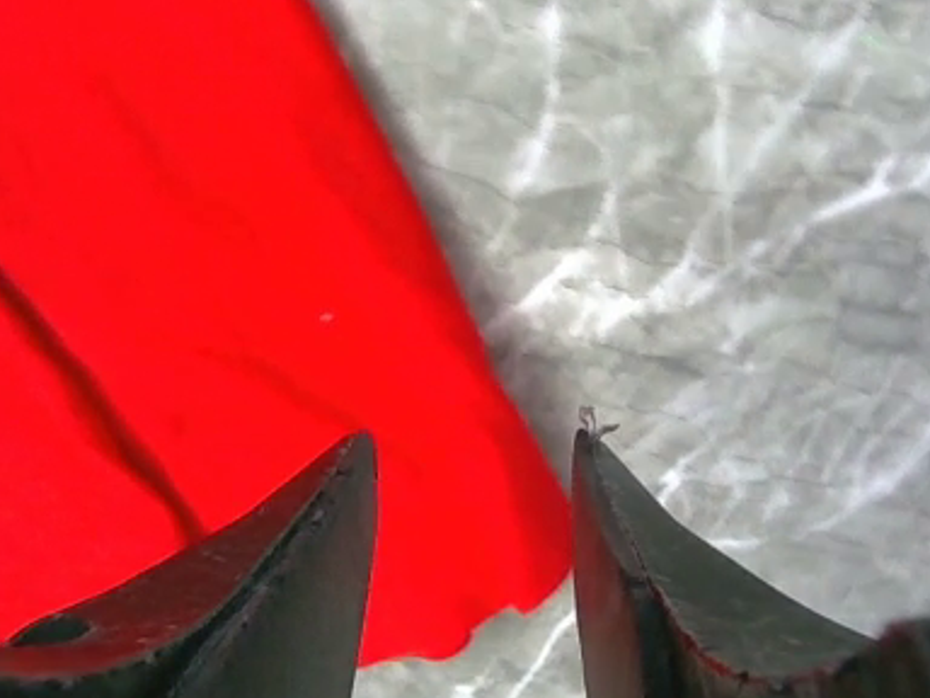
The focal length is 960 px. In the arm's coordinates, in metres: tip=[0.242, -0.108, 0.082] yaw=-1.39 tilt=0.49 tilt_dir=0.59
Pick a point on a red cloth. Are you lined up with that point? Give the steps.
Red cloth: at (73, 248)
Spot straight below the gripper: (551, 290)
Gap right in the picture ~ -0.117 m
Gap up in the picture ~ 0.004 m
Picture right, in the arm's axes = (cos(yaw), sin(yaw)) = (cos(-1.39), sin(-1.39)) = (0.180, -0.984)
Picture up, in the arm's axes = (-sin(yaw), cos(yaw)) = (0.984, 0.180)
Move = gap right * picture right + gap up * picture up = -0.117 * (0.180, -0.984) + 0.004 * (0.984, 0.180) = (-0.017, 0.116) m
Goal = tip + move = (0.242, -0.108) + (-0.017, 0.116) = (0.225, 0.008) m
Length of the move = sqrt((-0.017)**2 + 0.116**2) = 0.117 m
Lined up (within 0.02 m)? 0.117 >= 0.02, so no
